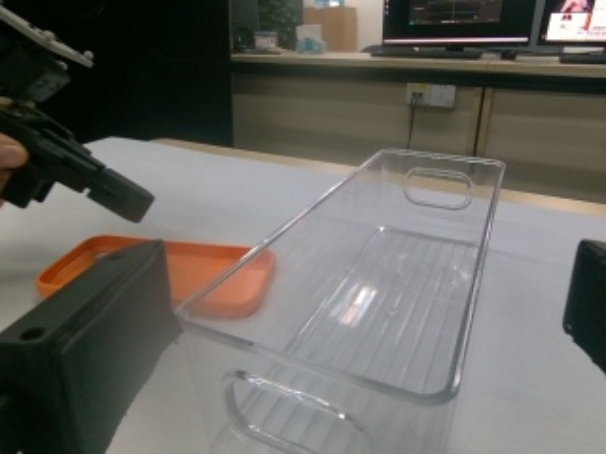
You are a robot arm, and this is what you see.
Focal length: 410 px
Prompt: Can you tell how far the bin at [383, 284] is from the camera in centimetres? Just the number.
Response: 29.1

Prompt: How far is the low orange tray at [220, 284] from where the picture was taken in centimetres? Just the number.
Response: 16.4

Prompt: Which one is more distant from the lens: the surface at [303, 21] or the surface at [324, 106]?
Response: surface at [303, 21]

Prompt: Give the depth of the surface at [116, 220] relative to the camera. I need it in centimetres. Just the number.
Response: 41.2

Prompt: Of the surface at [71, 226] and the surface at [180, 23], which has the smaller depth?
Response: surface at [71, 226]

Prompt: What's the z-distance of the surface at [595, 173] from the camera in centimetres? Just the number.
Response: 130.5

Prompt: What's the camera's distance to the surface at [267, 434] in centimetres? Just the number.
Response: 16.8

